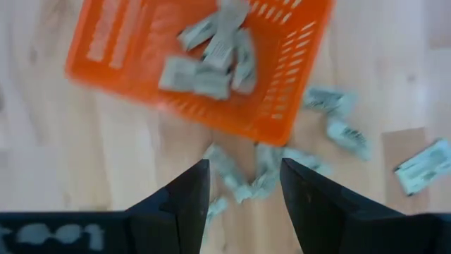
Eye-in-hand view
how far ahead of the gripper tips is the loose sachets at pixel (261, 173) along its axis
about 8.6 centimeters
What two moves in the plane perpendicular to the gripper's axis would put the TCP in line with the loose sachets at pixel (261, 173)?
2.1 centimeters to the right, 5.4 centimeters down
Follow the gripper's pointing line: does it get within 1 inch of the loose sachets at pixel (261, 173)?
no
